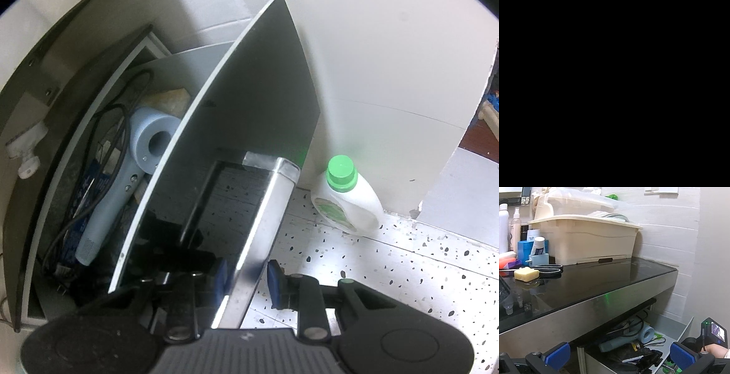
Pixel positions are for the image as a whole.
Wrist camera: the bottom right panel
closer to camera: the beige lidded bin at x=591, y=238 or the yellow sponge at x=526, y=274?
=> yellow sponge
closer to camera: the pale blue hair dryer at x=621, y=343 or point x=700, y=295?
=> pale blue hair dryer at x=621, y=343
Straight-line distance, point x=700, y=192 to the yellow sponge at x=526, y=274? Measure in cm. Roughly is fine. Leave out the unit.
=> 68
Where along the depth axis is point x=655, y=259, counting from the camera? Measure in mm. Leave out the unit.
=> 707
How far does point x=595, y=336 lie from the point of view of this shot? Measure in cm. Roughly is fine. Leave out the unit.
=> 43
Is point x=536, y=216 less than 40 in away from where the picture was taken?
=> yes
